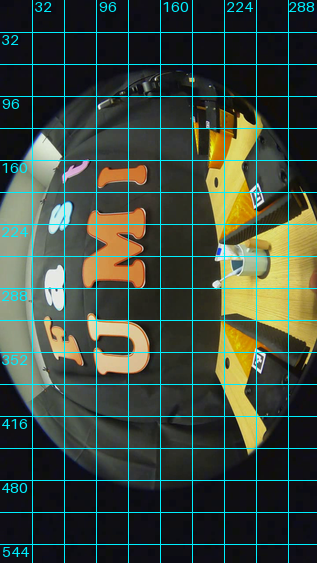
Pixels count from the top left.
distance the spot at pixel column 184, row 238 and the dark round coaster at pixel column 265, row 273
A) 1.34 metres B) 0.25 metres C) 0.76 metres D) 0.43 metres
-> D)
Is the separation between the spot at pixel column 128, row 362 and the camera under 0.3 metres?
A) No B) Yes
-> A)
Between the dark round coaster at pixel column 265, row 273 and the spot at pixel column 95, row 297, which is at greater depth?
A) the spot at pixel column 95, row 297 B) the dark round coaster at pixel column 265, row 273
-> A)
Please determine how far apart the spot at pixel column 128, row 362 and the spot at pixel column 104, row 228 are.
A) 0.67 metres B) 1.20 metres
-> A)
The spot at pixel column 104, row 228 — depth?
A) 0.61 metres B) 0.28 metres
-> A)
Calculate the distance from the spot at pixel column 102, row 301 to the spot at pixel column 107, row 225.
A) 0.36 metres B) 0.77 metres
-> A)
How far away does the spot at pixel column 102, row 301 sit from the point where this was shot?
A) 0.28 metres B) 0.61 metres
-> B)
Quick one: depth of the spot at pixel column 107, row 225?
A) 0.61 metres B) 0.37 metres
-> A)
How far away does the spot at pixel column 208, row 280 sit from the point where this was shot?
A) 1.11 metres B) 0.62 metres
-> B)
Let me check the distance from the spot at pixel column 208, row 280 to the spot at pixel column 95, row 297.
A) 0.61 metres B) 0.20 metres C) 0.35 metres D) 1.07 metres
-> A)
